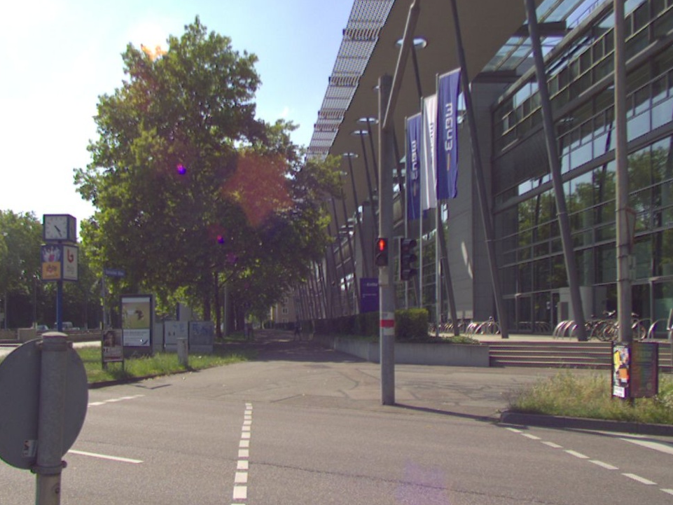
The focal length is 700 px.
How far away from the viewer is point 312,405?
13525mm

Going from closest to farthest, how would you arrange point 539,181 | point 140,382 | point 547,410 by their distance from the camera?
point 547,410 → point 140,382 → point 539,181

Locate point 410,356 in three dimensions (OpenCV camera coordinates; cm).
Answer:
(251, 354, 2450)

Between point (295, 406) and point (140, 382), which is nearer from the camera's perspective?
point (295, 406)

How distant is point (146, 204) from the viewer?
1335 inches

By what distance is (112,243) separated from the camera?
112 feet

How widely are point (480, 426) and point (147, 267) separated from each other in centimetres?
2613

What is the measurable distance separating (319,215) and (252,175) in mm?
5564

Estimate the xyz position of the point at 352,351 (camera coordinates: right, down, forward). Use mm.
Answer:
(632, 4043, 29399)

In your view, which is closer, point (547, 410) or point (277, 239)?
point (547, 410)

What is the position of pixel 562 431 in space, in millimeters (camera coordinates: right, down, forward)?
(3256, 2526, 10416)

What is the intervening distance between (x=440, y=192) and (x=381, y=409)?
15.4 metres

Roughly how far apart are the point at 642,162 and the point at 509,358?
1665cm

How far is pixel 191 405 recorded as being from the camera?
43.9 ft

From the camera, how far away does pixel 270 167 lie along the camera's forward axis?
127 feet

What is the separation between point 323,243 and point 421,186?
12.6 metres

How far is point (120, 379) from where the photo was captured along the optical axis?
58.2 ft

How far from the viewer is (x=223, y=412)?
1216 centimetres

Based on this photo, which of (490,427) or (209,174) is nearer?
(490,427)

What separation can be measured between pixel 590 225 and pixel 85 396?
29.7m

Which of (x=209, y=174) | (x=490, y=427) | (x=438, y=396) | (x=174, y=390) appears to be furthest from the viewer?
(x=209, y=174)

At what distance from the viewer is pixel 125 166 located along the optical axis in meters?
34.2

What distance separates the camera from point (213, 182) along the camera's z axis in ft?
113
